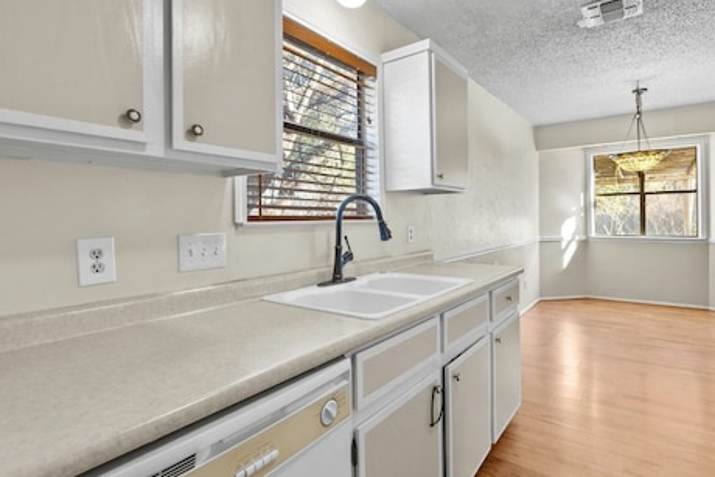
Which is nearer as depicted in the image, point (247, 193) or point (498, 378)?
point (247, 193)

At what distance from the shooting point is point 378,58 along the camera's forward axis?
7.48 ft

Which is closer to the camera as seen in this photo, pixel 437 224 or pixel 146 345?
pixel 146 345

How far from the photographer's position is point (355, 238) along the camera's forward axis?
2071mm

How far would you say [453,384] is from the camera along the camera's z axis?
1.55 metres

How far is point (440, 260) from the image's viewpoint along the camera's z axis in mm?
2980

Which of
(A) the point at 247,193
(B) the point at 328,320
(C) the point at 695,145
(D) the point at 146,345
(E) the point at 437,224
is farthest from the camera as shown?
(C) the point at 695,145

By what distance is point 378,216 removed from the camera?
187cm

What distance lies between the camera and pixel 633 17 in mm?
2461

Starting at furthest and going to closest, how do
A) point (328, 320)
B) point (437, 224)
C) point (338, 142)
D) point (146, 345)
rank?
point (437, 224) → point (338, 142) → point (328, 320) → point (146, 345)

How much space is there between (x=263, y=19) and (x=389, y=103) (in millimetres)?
1155

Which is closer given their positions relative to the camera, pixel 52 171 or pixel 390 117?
pixel 52 171

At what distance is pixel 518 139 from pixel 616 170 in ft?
5.04

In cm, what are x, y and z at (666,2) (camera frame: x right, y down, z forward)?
(178, -136, 227)

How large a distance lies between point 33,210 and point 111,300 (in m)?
0.30

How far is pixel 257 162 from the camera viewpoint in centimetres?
124

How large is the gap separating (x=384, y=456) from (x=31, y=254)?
1050 millimetres

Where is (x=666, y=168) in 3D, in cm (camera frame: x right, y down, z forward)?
(385, -88, 498)

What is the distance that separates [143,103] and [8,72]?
0.80ft

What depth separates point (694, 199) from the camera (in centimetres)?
486

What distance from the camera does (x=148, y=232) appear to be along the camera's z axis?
126 cm

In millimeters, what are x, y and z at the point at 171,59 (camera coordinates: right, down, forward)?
(-454, -441, 1021)

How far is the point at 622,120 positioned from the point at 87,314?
18.7 feet
